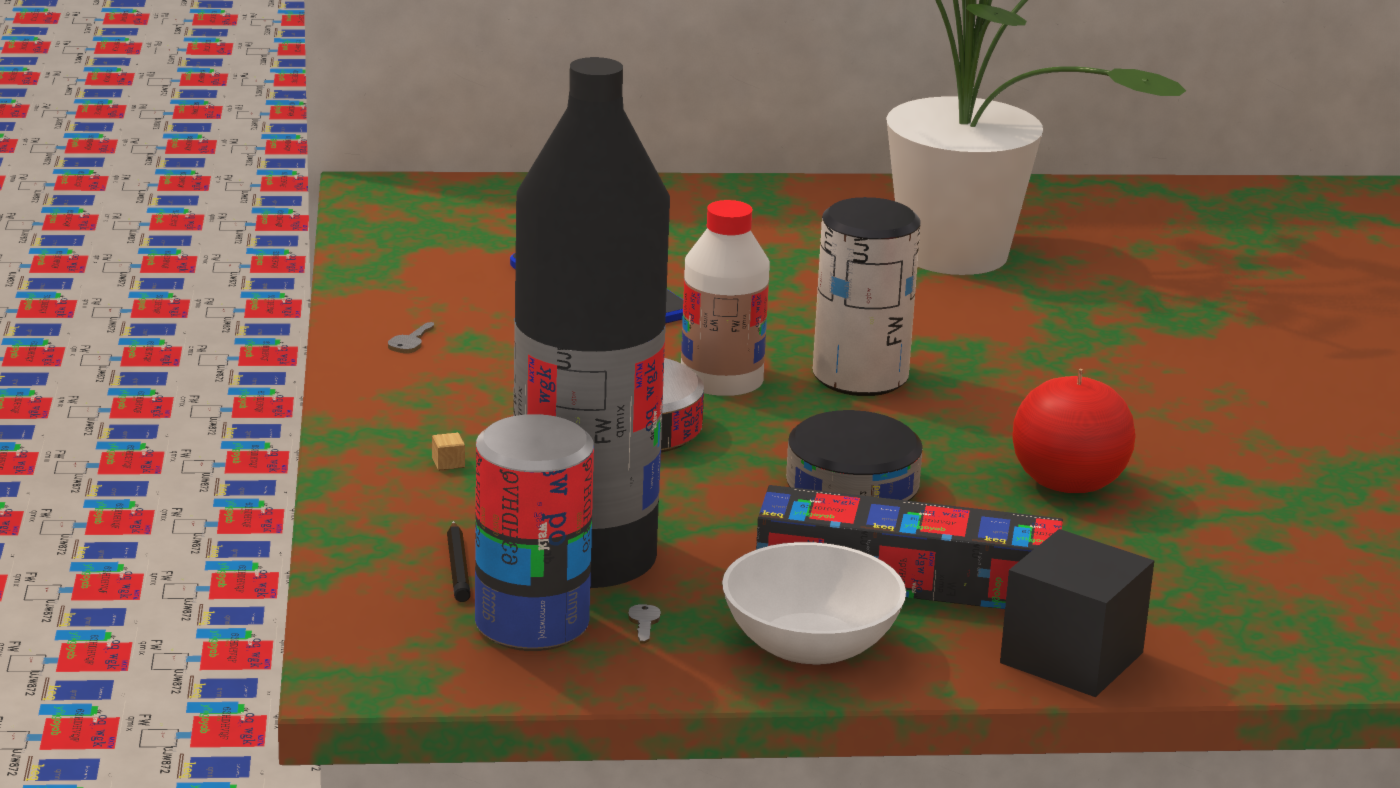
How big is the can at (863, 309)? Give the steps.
Real span ≈ 13.4 cm
Endpoints: (857, 395), (873, 198)
Apparent span = √((873 - 857)² + (395 - 198)²) = 198 px
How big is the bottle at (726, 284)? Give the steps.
Real span ≈ 13.3 cm
Endpoints: (721, 395), (730, 200)
Apparent span = √((730 - 721)² + (395 - 200)²) = 195 px
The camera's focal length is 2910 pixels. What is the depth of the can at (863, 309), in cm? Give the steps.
Depth = focal length × real span / apparent span = 2910 × 13.4 / 198 = 196.9 cm
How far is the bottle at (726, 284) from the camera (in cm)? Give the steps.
Depth = focal length × real span / apparent span = 2910 × 13.3 / 195 = 198.5 cm
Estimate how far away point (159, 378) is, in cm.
386.0
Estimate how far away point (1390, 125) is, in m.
2.369
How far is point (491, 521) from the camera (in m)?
1.626
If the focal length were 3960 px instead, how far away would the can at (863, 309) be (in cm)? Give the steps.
Depth = focal length × real span / apparent span = 3960 × 13.4 / 198 = 268.0 cm
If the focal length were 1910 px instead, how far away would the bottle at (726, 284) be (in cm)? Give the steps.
Depth = focal length × real span / apparent span = 1910 × 13.3 / 195 = 130.3 cm
